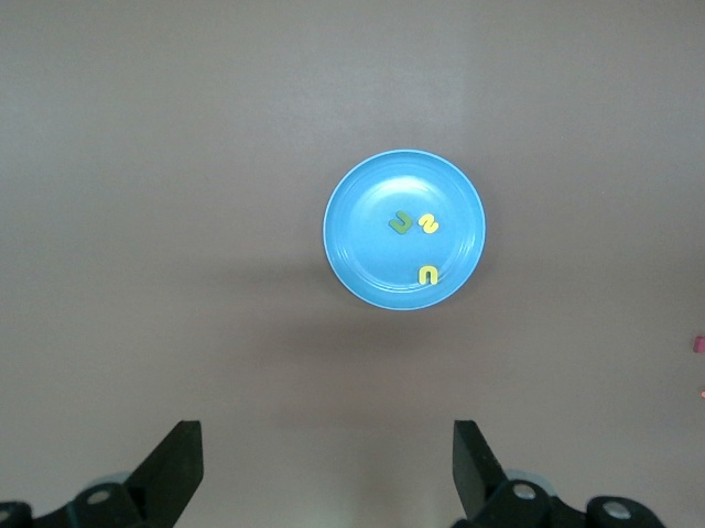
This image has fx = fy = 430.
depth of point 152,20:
19 in
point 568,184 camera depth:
21 in
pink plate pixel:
pink plate not found
